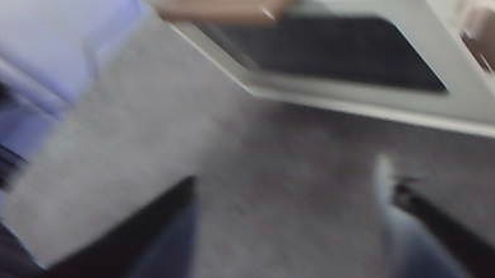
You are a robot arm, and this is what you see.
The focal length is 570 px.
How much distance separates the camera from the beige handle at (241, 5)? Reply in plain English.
It's about 14 inches away.

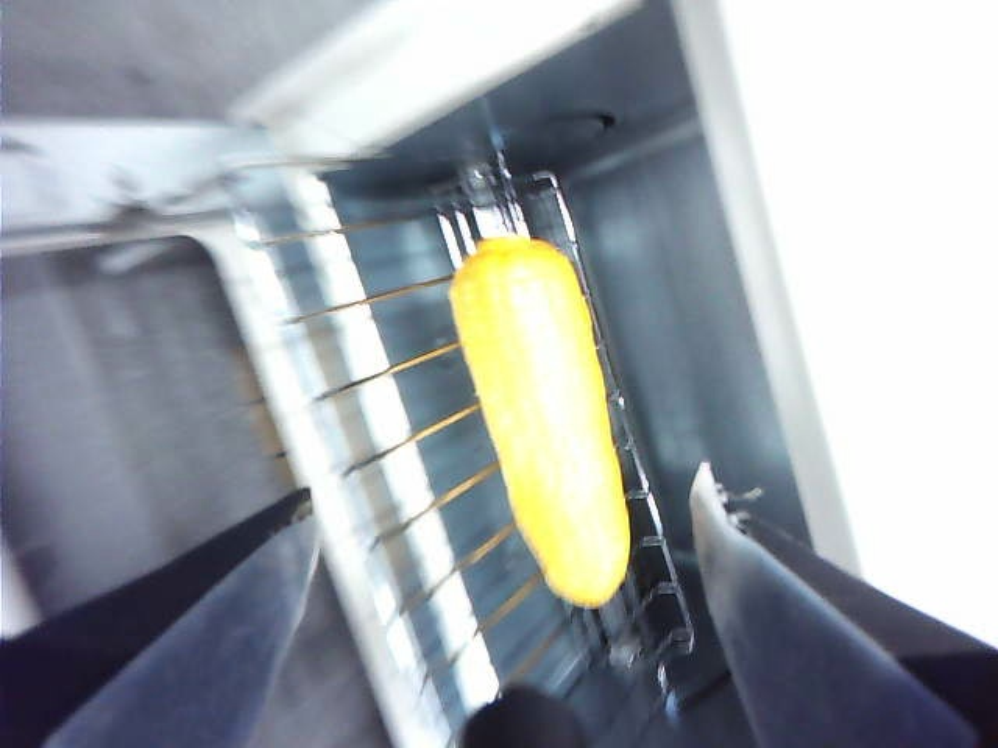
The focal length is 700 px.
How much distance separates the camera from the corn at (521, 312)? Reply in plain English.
It's about 9 inches away.

